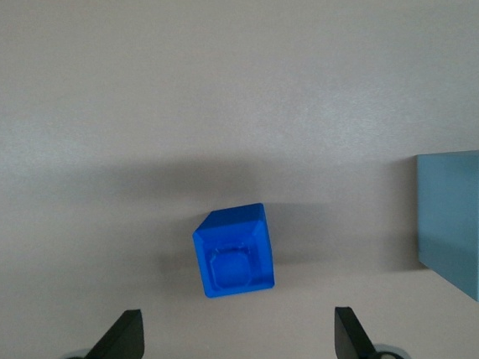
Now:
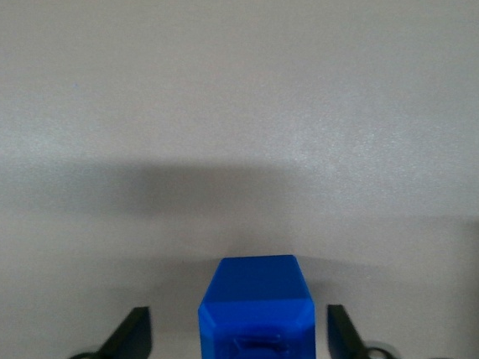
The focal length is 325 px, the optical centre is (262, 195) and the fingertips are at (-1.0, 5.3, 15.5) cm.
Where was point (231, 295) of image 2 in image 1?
[213, 226]
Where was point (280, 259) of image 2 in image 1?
[251, 205]
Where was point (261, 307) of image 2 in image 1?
[231, 228]
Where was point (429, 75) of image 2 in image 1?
[343, 59]
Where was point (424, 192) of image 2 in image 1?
[349, 146]
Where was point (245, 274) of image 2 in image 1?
[224, 216]
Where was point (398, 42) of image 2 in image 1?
[317, 37]
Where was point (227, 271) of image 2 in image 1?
[213, 216]
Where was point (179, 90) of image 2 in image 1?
[163, 94]
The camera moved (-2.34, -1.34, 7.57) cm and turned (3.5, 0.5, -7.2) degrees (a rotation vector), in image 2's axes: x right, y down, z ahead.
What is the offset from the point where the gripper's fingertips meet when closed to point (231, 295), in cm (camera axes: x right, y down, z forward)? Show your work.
Same point in image 1: (213, 226)
Lens distortion: small
Without the rotation = (213, 226) rotated by (-3.5, -0.5, 7.2) degrees = (205, 240)
Disparity in y = 240 - 295 = -55 px
Pixels from centre = 240 - 195 = 45 px
Depth = (focal length · move down - pixels from centre · move ahead) / disparity = (325 · (-1.34) - 45 · 7.57) / (-55) = (-435.5 - 340.65) / (-55) = -776.15 / (-55) = 14.1 cm
Right of the camera = (x - centre x) · depth / focal length = (231 - 262) · 14.1 / 325 = -1.3 cm
Down from the camera = (y - centre y) · depth / focal length = (295 - 195) · 14.1 / 325 = 4.3 cm
From the fingertips = (right, down, depth) - fingertips = (-1.3, 4.3, 14.1) - (-1.0, 5.3, 15.5) = (-0.3, -1.0, -1.4) cm
Would the fingertips close on that exact spot? maybe
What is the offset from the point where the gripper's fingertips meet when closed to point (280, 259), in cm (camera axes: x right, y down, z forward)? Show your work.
Same point in image 1: (251, 205)
Lens distortion: small
Without the rotation = (251, 205) rotated by (-3.5, -0.5, 7.2) degrees = (246, 223)
Disparity in y = 223 - 259 = -36 px
Pixels from centre = 223 - 195 = 28 px
Depth = (focal length · move down - pixels from centre · move ahead) / disparity = (325 · (-1.34) - 28 · 7.57) / (-36) = (-435.5 - 211.96) / (-36) = -647.46 / (-36) = 18.0 cm
Right of the camera = (x - centre x) · depth / focal length = (280 - 262) · 18.0 / 325 = 1.0 cm
Down from the camera = (y - centre y) · depth / focal length = (259 - 195) · 18.0 / 325 = 3.5 cm
From the fingertips = (right, down, depth) - fingertips = (1.0, 3.5, 18.0) - (-1.0, 5.3, 15.5) = (2.0, -1.8, 2.5) cm
Would the fingertips close on that exact spot? no
